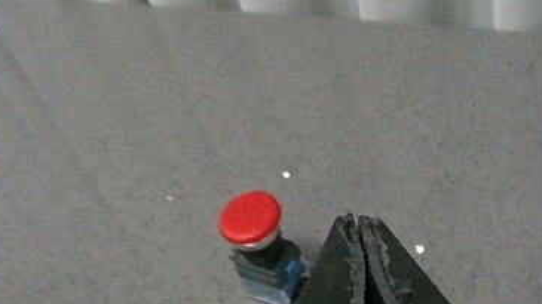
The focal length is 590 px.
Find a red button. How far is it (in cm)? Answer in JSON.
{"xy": [250, 217], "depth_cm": 33.6}
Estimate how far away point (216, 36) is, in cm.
64.9
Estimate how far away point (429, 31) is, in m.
0.567
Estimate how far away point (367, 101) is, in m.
0.510
